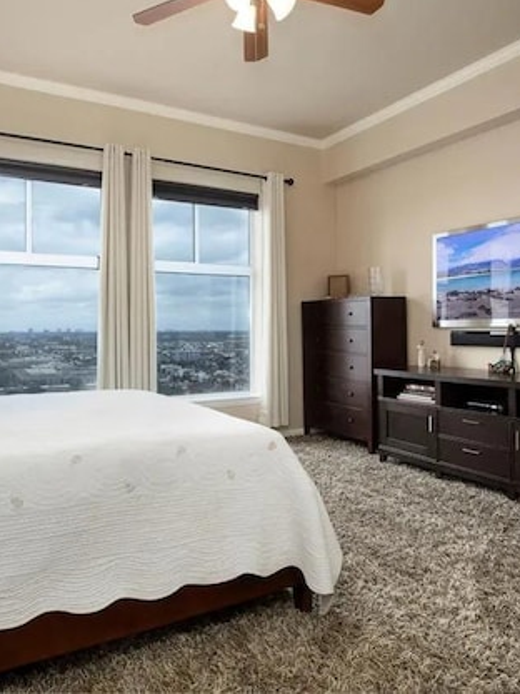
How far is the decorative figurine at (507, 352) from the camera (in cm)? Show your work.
Opposite edges: (511, 322), (507, 375)
Physical size: about 35.7 cm
Size in pixels = sqrt((511 - 507)^2 + (375 - 322)^2) = 53 px
Focal length: about 510 px
Distance = focal length * physical size / size in pixels = 510 * 35.7 / 53 = 343.5 cm
